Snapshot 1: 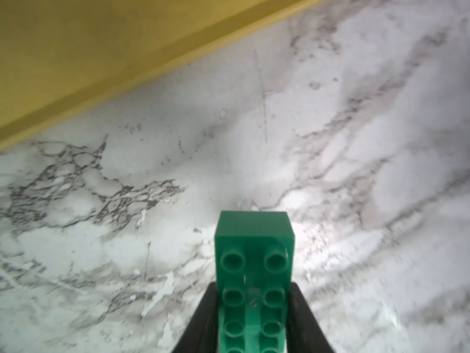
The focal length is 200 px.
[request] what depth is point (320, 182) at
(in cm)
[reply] 14cm
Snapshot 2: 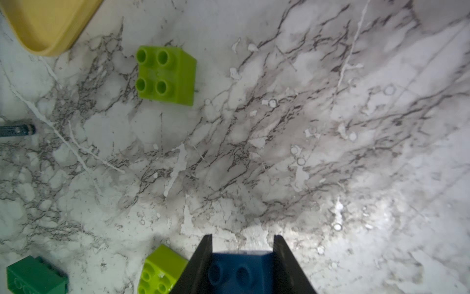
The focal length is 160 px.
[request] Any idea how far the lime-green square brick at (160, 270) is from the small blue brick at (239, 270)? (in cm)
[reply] 9cm
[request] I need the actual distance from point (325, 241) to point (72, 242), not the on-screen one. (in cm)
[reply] 25cm
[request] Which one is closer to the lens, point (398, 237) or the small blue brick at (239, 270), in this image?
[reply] the small blue brick at (239, 270)
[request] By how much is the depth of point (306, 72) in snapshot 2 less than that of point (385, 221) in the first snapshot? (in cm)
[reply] 5cm
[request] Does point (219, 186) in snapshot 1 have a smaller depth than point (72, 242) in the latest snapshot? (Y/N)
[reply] Y
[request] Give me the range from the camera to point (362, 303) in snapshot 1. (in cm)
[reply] 16cm
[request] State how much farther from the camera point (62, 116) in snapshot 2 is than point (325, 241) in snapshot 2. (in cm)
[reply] 5cm
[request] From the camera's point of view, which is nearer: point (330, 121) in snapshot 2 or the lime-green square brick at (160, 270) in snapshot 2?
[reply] point (330, 121) in snapshot 2
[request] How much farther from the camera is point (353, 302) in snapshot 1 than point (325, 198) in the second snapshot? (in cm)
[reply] 6cm
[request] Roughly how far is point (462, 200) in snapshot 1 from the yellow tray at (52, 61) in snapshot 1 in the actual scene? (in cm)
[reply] 29cm
